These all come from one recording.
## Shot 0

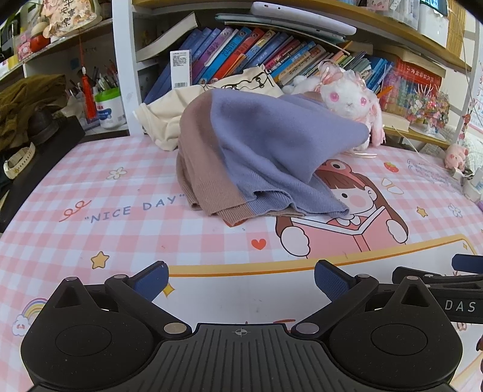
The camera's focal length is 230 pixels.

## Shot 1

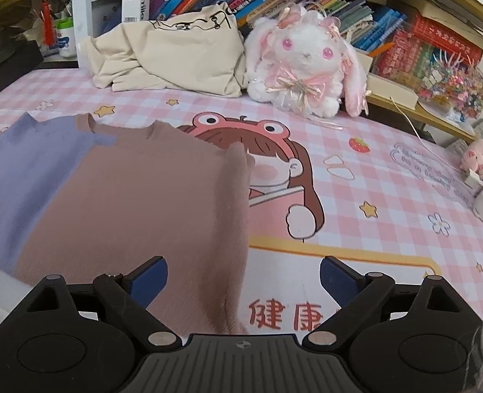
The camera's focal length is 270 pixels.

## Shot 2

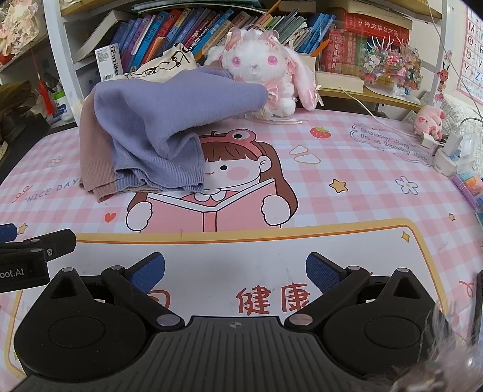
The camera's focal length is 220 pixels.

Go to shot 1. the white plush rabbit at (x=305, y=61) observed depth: 0.36 metres
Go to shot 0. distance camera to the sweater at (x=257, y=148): 0.29 metres
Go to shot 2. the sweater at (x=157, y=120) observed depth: 0.25 metres
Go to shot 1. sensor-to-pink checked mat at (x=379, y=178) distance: 0.35 metres
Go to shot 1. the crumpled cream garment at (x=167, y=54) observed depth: 0.42 metres
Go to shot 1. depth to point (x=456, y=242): 0.29 metres
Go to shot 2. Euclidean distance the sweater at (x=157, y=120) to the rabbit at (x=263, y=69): 0.21 metres
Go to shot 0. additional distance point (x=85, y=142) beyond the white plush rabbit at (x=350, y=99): 0.11 metres
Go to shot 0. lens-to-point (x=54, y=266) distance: 0.20 metres
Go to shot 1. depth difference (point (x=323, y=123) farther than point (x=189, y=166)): 0.14 metres
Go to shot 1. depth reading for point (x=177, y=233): 0.24 metres
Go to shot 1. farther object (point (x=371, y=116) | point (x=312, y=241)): point (x=371, y=116)
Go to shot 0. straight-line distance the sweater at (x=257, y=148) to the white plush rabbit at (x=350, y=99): 0.23 metres
